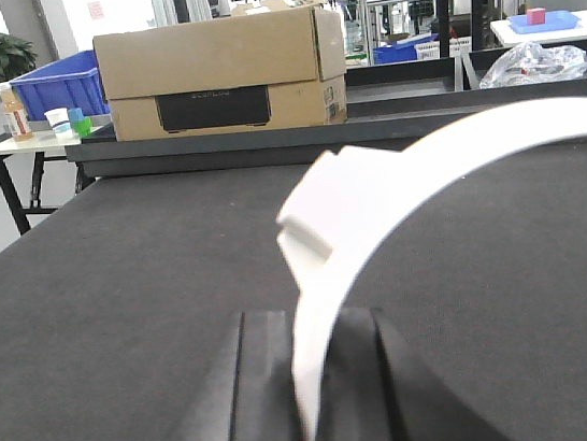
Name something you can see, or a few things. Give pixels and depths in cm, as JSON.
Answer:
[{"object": "blue bin", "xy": [59, 81], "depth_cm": 171.8}, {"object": "small side table", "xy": [39, 141], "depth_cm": 170.9}, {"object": "white curved strip", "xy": [415, 168], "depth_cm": 9.3}]

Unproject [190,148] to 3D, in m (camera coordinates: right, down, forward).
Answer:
(-0.207, -0.145, 1.076)

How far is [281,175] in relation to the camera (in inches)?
39.79

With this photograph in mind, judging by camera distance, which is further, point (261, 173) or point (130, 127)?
point (130, 127)

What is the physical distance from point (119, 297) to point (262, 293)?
0.660 feet

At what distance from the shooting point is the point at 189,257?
31.04 inches

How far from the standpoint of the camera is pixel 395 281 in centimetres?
64.8

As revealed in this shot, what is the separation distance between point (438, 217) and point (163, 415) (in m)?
0.454

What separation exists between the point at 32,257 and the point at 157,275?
0.266m

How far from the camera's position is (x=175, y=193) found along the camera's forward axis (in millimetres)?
1028

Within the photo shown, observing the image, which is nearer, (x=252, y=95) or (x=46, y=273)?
(x=46, y=273)

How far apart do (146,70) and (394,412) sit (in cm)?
107.2

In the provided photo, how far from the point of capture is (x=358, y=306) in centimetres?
61.9

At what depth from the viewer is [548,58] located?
4.910 ft

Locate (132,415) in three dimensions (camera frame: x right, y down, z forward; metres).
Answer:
(-0.156, 0.190, 0.531)

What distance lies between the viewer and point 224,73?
3.340ft

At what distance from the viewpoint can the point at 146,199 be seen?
1.023 metres

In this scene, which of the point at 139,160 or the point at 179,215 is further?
the point at 139,160
